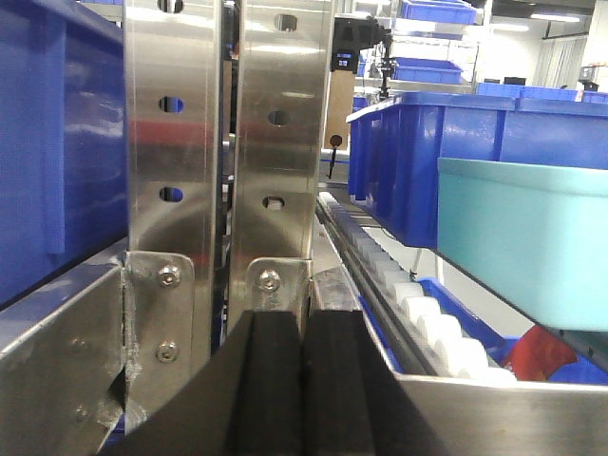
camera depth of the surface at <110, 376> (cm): 26
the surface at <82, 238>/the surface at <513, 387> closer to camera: surface at <513, 387>
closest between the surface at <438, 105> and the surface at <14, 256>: surface at <14, 256>
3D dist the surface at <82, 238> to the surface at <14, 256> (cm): 6
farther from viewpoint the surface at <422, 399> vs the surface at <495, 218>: surface at <495, 218>
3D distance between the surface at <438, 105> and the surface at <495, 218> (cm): 17
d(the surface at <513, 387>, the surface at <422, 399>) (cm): 4
